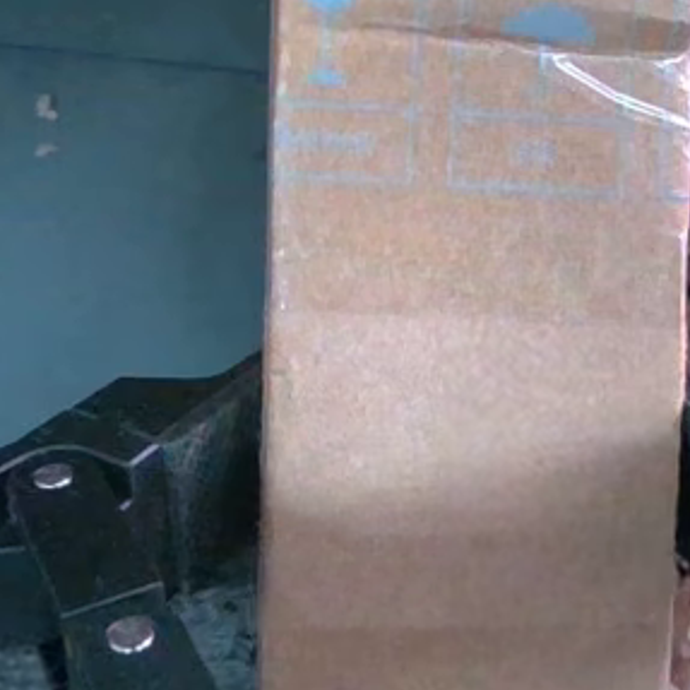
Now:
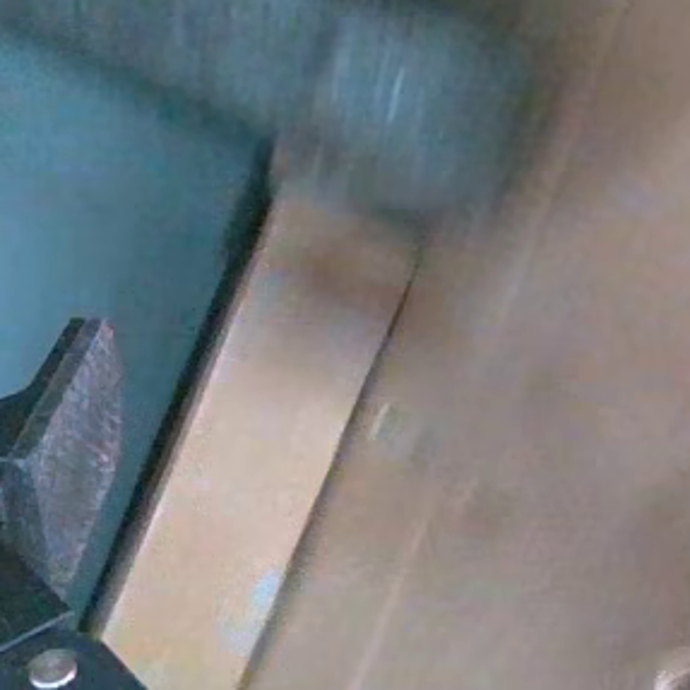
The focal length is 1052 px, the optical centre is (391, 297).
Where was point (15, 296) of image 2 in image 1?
[115, 165]
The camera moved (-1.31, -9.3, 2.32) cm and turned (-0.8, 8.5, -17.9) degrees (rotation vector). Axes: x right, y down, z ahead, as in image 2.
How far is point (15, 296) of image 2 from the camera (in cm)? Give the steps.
Same point in image 1: (115, 165)
Lens distortion: small
Corrected for the turn = (115, 165) rotated by (0.8, -8.5, 17.9) degrees = (2, 36)
Disparity in y = 36 − 296 = -260 px
Pixels from centre = 36 − 297 = -261 px
Depth = (focal length × move down − pixels from centre × move ahead) ÷ disparity = (1052 × (-9.3) − (-261) × 2.32) ÷ (-260) = (-9783.6 − (-605.52)) ÷ (-260) = -9178.08 ÷ (-260) = 35.3 cm
